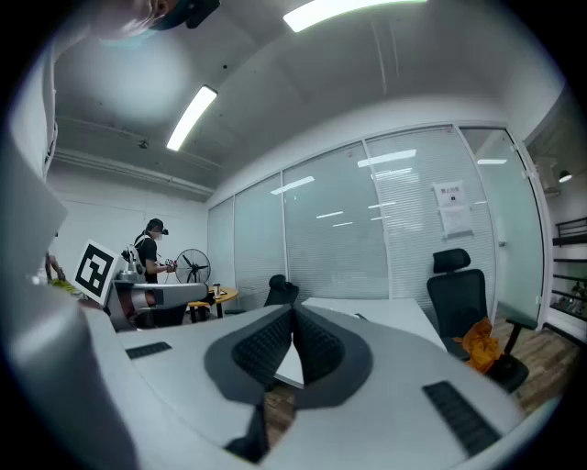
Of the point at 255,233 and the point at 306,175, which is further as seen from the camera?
the point at 255,233

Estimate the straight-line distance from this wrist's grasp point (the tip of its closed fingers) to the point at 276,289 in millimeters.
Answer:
1531

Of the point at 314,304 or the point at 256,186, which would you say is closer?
the point at 314,304

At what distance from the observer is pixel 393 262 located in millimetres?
1058

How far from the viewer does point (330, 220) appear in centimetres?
141.1

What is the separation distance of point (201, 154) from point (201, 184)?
0.743m

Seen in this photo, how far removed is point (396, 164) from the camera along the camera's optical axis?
3.588ft

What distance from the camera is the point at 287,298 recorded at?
4.413 ft

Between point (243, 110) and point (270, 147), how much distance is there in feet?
3.397

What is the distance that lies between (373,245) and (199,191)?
140.27 inches

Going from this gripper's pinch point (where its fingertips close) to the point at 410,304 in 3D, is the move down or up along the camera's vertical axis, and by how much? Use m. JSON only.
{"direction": "down", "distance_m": 0.484}

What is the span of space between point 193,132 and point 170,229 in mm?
2149

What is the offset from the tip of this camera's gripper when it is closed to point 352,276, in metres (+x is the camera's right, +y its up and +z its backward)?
(0.553, -0.350, -1.128)

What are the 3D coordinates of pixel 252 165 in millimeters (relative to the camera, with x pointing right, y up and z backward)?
(-754, 1218, -2250)

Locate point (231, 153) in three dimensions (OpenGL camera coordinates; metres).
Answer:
(-1.472, 1.868, -2.778)

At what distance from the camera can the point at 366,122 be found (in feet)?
4.196

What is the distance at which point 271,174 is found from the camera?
1924mm

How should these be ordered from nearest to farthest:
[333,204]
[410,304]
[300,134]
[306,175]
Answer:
[410,304] < [333,204] < [306,175] < [300,134]

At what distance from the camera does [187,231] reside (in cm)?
264.7

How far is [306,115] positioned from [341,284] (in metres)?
2.406

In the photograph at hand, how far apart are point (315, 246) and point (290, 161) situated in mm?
1238

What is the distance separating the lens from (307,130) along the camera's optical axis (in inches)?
67.44

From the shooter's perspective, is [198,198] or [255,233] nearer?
[255,233]

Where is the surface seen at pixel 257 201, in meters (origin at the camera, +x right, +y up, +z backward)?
(-0.580, 0.504, -2.045)

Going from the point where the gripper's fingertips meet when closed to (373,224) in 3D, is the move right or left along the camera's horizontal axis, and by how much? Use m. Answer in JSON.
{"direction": "right", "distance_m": 0.733}

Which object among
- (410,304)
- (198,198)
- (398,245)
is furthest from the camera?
(198,198)

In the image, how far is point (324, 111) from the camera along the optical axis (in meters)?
1.601
